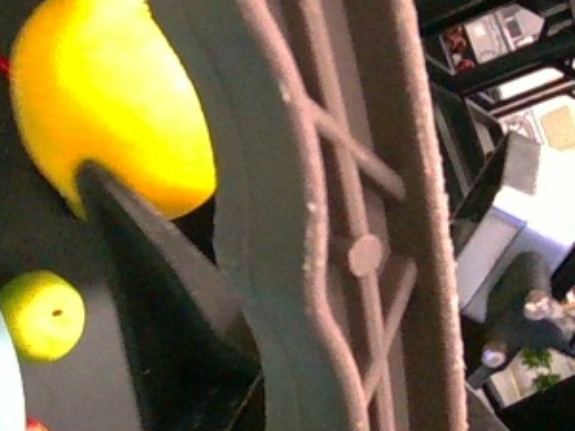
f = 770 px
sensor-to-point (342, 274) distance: 7 centimetres
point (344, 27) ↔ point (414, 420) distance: 4 centimetres
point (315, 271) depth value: 6 centimetres
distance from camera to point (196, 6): 6 centimetres
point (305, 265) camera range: 6 centimetres
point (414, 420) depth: 7 centimetres
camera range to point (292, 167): 6 centimetres
